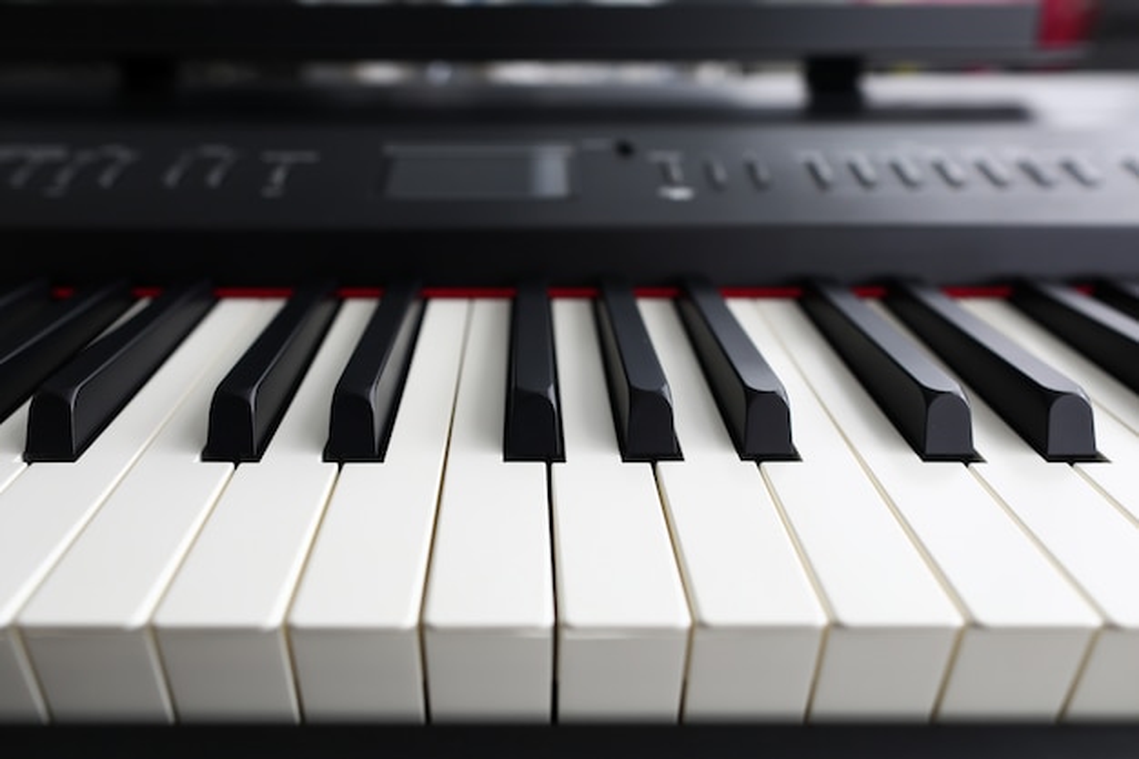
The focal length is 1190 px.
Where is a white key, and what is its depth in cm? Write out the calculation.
Position in the image: (131, 563)
Edge pixels: (62, 719), (248, 301)
Apparent size = sqrt((248 - 62)^2 + (719 - 301)^2) = 458 px
Actual size ≈ 7.8 cm
Depth = focal length * actual size / apparent size = 1190 * 7.8 / 458 = 20.3 cm
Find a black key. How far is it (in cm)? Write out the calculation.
Position in the image: (1001, 374)
Edge pixels: (894, 286), (1096, 454)
Apparent size = sqrt((1096 - 894)^2 + (454 - 286)^2) = 263 px
Actual size ≈ 5.7 cm
Depth = focal length * actual size / apparent size = 1190 * 5.7 / 263 = 25.8 cm
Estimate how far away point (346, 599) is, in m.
0.20
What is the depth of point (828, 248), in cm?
31.0
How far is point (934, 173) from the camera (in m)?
0.32
